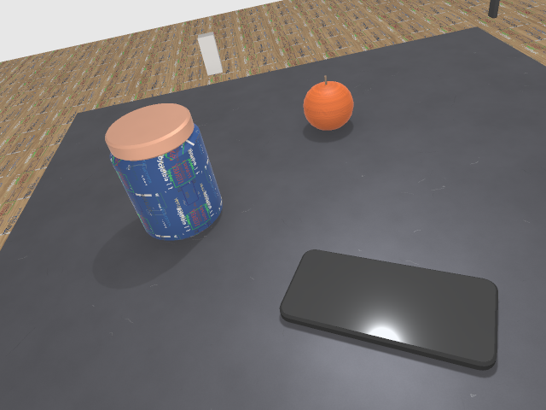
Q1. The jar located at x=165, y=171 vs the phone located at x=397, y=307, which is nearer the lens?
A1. the phone

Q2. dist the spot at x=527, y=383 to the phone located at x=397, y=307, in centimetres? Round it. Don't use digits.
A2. nine centimetres

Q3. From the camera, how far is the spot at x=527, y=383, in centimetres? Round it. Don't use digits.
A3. twenty-five centimetres

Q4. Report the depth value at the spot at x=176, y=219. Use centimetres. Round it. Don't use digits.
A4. thirty-eight centimetres

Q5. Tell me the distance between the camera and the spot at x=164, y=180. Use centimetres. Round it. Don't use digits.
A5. thirty-five centimetres

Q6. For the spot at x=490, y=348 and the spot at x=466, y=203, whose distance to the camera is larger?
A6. the spot at x=466, y=203

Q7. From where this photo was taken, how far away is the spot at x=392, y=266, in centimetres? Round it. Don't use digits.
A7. thirty-two centimetres

